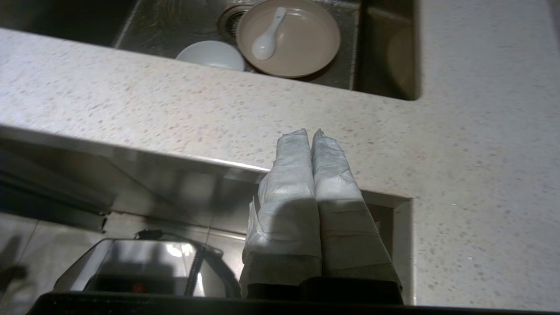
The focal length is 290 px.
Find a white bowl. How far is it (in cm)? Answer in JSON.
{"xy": [208, 53], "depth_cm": 53.5}
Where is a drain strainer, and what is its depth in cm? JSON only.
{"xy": [230, 18], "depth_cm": 61.4}
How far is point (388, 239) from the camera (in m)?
0.28
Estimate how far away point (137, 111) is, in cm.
27.1
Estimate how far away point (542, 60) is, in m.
0.33
